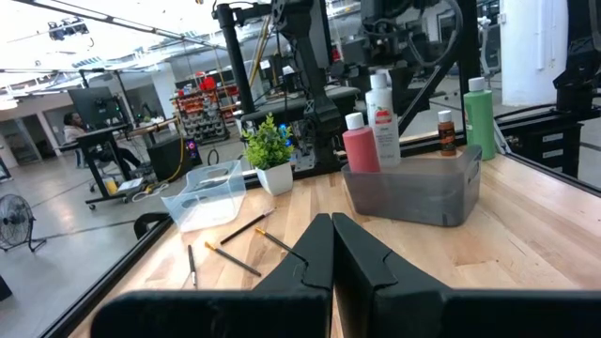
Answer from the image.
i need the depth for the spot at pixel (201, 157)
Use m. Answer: 4.35 m
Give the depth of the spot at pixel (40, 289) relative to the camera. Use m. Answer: 2.23 m
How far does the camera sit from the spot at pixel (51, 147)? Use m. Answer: 4.79 m
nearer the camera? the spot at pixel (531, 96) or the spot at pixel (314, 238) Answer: the spot at pixel (314, 238)
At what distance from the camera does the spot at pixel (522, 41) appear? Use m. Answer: 3.22 m
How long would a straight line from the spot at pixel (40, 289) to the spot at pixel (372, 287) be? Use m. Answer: 3.05 m
